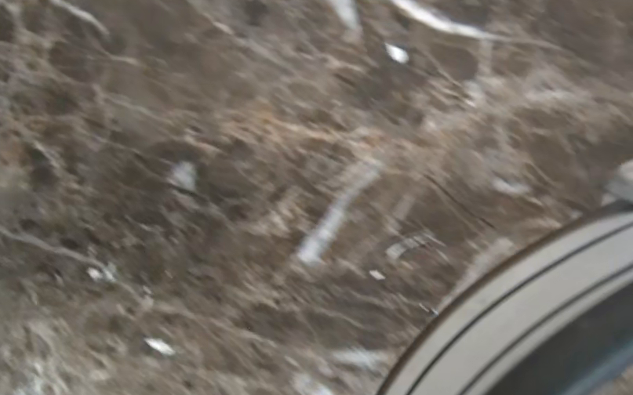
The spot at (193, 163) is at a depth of 6.8 inches.
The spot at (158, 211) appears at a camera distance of 6.6 inches.
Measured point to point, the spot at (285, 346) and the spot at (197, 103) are 3.1 inches apart.
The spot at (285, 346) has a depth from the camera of 6.7 inches.
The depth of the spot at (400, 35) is 7.5 inches.
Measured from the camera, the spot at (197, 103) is 6.9 inches away.
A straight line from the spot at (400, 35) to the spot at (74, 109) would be 4.3 inches long.
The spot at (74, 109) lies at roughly 6.6 inches from the camera.
